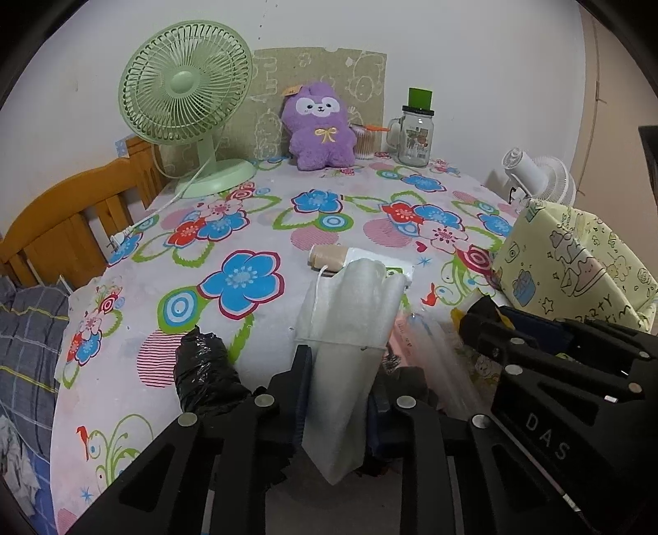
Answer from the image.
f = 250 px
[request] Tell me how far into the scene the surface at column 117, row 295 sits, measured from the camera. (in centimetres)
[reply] The surface at column 117, row 295 appears at a camera distance of 21.1 cm.
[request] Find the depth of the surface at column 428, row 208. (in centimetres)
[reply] The surface at column 428, row 208 sits 34.7 cm from the camera.
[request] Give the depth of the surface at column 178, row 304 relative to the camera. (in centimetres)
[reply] From the lens, the surface at column 178, row 304 is about 20.7 cm away.
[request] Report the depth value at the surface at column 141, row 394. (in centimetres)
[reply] The camera sees the surface at column 141, row 394 at a depth of 14.0 cm.
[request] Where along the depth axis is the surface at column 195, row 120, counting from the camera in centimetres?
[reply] The distance from the camera to the surface at column 195, row 120 is 28.0 cm.
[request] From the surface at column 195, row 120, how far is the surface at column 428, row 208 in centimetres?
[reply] The segment joining the surface at column 195, row 120 and the surface at column 428, row 208 has a length of 38.0 cm.
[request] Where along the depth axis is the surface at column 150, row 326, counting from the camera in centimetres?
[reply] Looking through the camera, the surface at column 150, row 326 is about 18.6 cm away.
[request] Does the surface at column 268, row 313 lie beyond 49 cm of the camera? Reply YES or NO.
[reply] NO.
